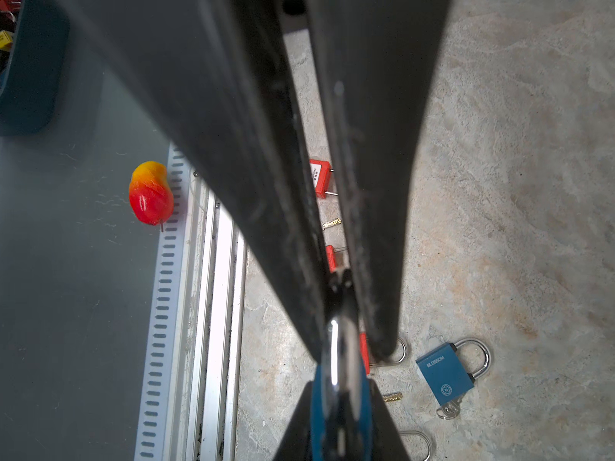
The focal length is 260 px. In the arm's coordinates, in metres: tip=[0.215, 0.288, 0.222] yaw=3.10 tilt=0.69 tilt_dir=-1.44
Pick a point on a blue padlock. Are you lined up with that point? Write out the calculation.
Blue padlock: pixel (338, 423)
Going straight down, the gripper lands at: (330, 397)
Gap right in the image ≈ 0.007 m
Gap up in the image ≈ 0.004 m
Image right, in the arm's axes = (cos(yaw), sin(yaw)) = (cos(3.10), sin(3.10)) = (-0.999, 0.042)
Image up, in the arm's axes = (-sin(yaw), cos(yaw)) = (-0.042, -0.999)
Move = gap right × image right + gap up × image up = 0.007 × (-0.999, 0.042) + 0.004 × (-0.042, -0.999) = (-0.007, -0.004) m
Goal = tip + move = (0.215, 0.288) + (-0.007, -0.004) = (0.208, 0.284) m
Distance to move = √((-0.007)² + (-0.004)²) = 0.008 m
Lined up (within 0.02 m)? 0.008 < 0.02, so yes
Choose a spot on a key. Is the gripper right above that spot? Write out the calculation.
Key: pixel (393, 397)
Going straight down, the gripper lands at: (330, 397)
Gap right in the image ≈ 0.038 m
Gap up in the image ≈ -0.059 m
Image right, in the arm's axes = (cos(yaw), sin(yaw)) = (cos(3.10), sin(3.10)) = (-0.999, 0.042)
Image up, in the arm's axes = (-sin(yaw), cos(yaw)) = (-0.042, -0.999)
Move = gap right × image right + gap up × image up = 0.038 × (-0.999, 0.042) + (-0.059) × (-0.042, -0.999) = (-0.035, 0.061) m
Goal = tip + move = (0.215, 0.288) + (-0.035, 0.061) = (0.180, 0.349) m
Distance to move = √((-0.035)² + 0.061²) = 0.070 m
Lined up (within 0.02 m)? 0.070 ≥ 0.02, so no
